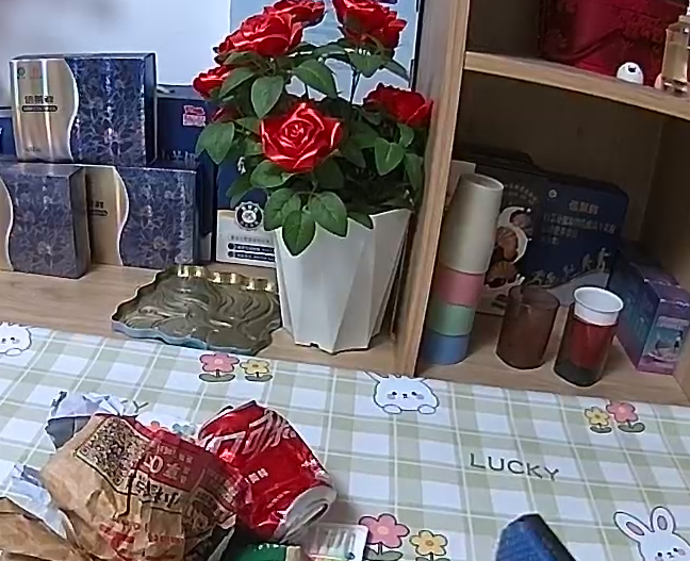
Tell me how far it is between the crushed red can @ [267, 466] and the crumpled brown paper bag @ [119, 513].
About 146mm.

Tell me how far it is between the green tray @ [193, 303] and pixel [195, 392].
About 257mm.

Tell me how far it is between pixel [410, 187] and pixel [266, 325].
About 263mm.

